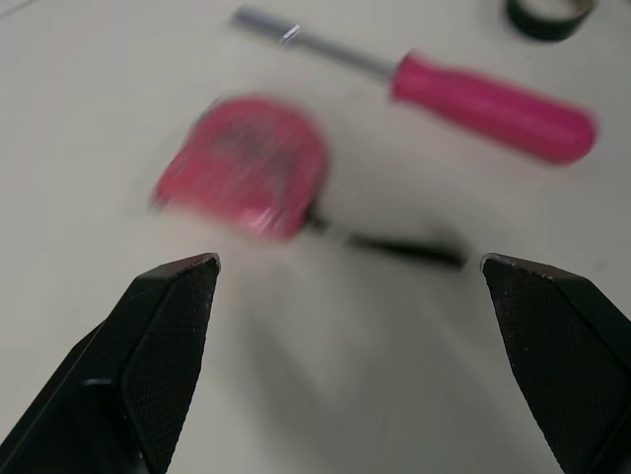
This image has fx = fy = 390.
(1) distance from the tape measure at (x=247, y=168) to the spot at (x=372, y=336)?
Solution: That's roughly 7.9 centimetres.
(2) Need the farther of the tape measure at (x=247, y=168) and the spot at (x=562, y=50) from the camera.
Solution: Farther: the spot at (x=562, y=50)
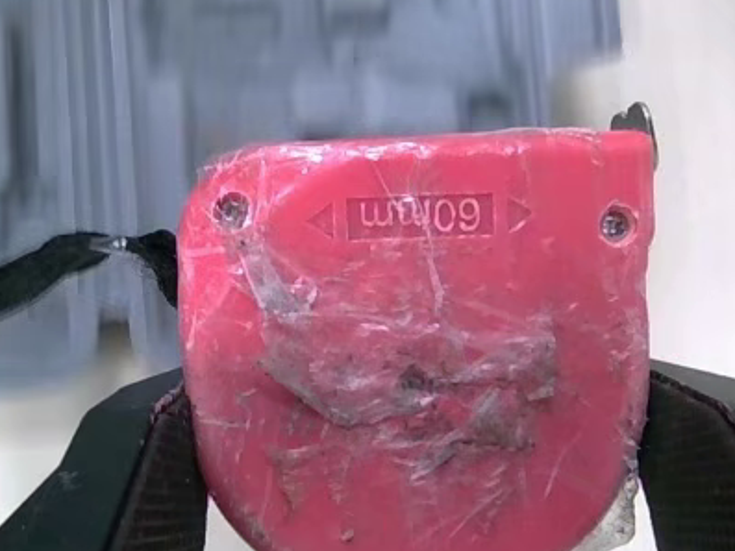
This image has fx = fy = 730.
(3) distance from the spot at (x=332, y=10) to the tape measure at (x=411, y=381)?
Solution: That's roughly 16.1 centimetres.
